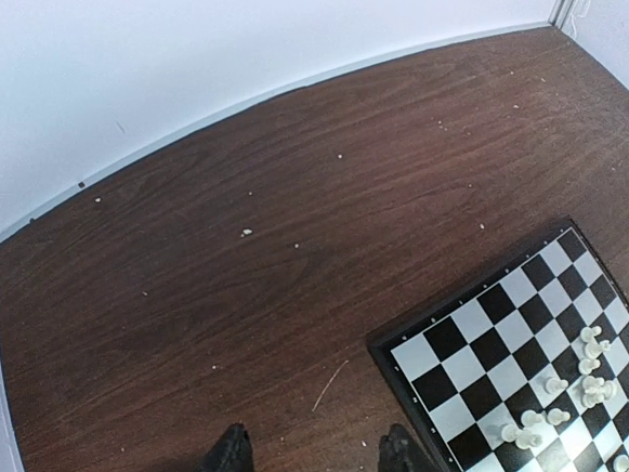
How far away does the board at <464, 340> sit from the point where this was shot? 29.9 centimeters
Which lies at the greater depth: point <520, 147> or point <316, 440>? point <520, 147>
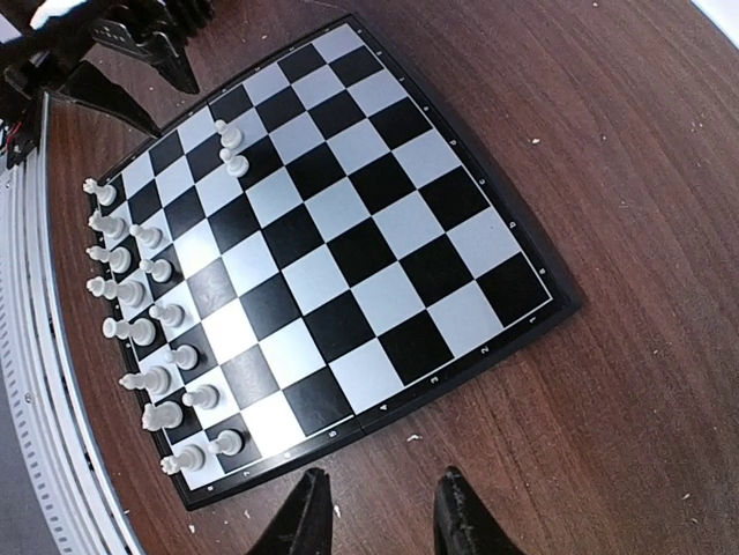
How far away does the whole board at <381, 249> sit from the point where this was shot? 22.5 centimeters
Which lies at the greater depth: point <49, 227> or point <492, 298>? point <49, 227>
